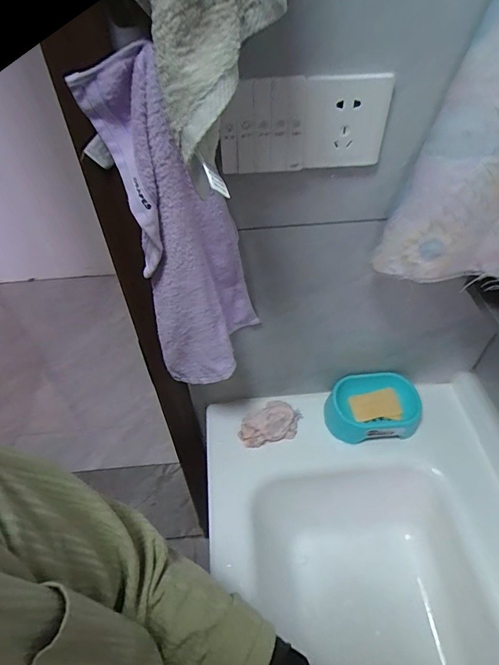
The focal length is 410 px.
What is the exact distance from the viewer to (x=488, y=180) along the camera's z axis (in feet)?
1.281

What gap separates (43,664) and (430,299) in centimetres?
60.4

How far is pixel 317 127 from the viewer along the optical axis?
41.3 cm

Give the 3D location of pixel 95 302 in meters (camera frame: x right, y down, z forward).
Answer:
(-0.730, -0.144, 1.946)

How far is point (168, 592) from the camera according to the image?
366 mm

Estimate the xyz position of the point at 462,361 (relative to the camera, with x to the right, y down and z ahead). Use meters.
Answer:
(0.383, 0.052, 0.737)

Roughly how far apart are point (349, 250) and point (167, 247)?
247 mm

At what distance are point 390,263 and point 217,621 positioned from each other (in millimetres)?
403

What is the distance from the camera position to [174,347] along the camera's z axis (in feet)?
1.852

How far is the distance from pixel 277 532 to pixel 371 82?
670mm

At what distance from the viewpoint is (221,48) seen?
0.279 meters

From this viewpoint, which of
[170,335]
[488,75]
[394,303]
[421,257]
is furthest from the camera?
[394,303]

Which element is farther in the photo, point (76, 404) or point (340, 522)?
point (76, 404)

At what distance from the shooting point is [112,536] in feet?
1.127

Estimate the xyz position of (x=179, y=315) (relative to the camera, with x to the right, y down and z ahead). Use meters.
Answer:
(-0.087, -0.022, 0.507)

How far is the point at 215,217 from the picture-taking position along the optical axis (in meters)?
0.454

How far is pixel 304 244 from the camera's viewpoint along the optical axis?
536 millimetres

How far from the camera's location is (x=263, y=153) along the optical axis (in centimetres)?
42.7

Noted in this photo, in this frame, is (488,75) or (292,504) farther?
(292,504)

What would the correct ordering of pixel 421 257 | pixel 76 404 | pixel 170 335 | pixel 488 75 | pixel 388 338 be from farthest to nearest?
pixel 76 404 → pixel 388 338 → pixel 170 335 → pixel 421 257 → pixel 488 75

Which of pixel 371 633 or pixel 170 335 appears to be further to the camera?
pixel 371 633

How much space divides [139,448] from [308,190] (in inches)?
51.19

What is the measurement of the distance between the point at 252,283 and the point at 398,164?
0.789 feet
